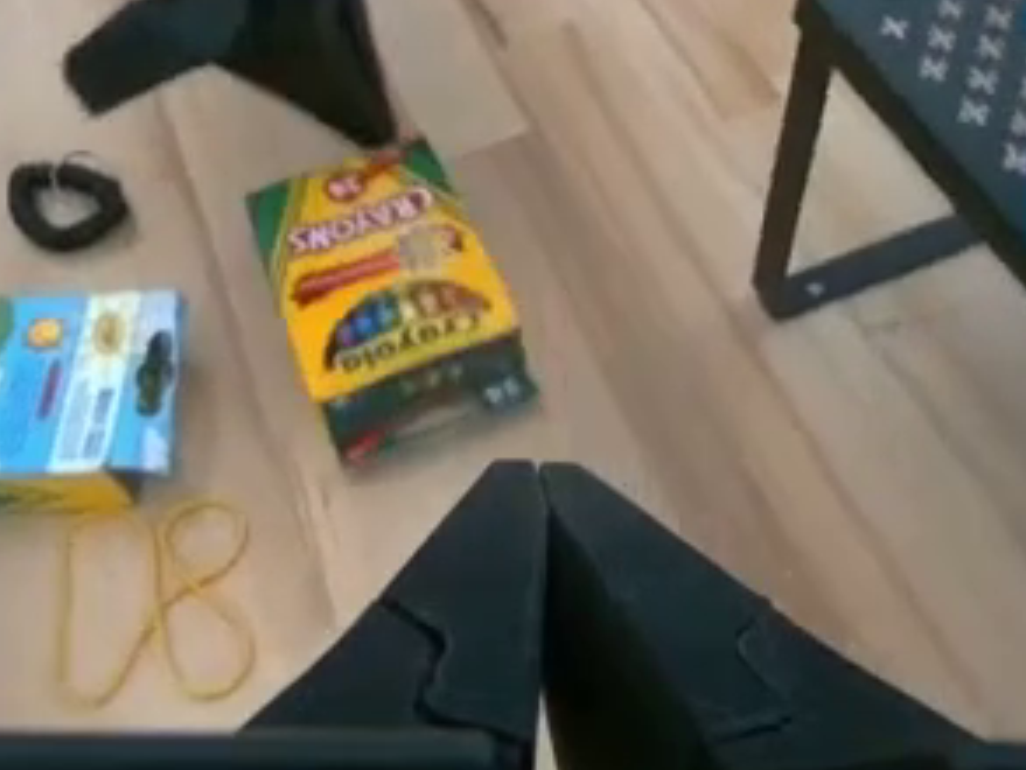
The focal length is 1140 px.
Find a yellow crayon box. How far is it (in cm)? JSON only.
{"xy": [390, 306], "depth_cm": 35.8}
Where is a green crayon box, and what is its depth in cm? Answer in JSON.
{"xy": [19, 404], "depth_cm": 37.9}
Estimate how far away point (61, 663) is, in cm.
35.3
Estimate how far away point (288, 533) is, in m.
0.37
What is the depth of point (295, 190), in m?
0.40
